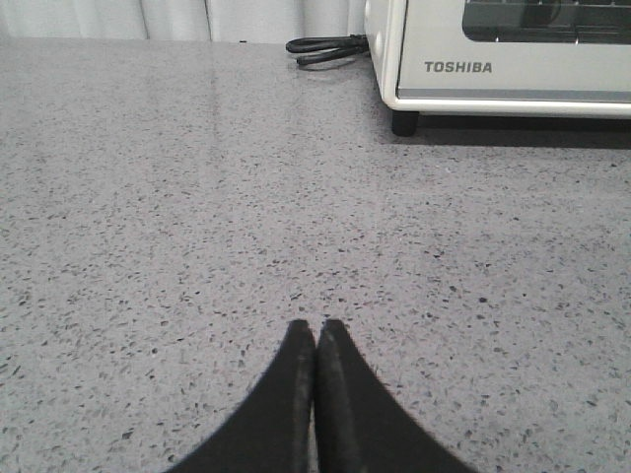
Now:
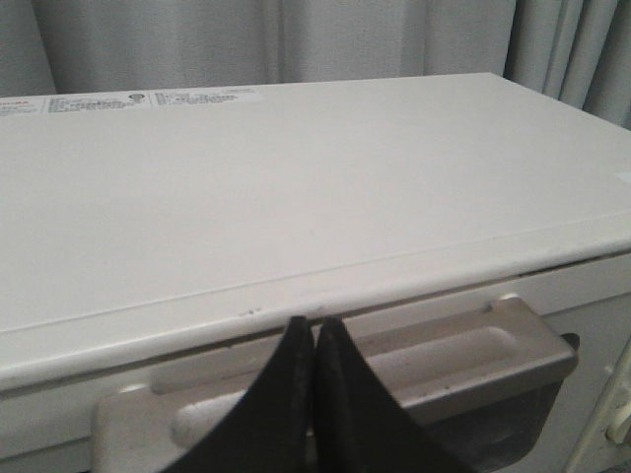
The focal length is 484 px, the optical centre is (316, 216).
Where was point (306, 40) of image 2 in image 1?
out of view
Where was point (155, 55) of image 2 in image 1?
out of view
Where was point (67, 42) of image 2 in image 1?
out of view
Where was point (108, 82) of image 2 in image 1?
out of view
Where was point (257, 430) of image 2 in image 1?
on the gripper
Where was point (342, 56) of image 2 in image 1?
out of view
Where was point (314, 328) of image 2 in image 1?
on the gripper
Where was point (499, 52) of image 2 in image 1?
out of view
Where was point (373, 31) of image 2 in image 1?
out of view
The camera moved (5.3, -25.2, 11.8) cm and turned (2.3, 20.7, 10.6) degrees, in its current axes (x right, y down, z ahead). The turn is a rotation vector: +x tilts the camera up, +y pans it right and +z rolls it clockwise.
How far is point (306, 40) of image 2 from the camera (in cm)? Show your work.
Same point in image 1: out of view, so can't triangulate
Depth by eye ≈ 39.0 cm
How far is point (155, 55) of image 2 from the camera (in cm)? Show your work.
Same point in image 1: out of view, so can't triangulate
Depth by eye ≈ 34.3 cm
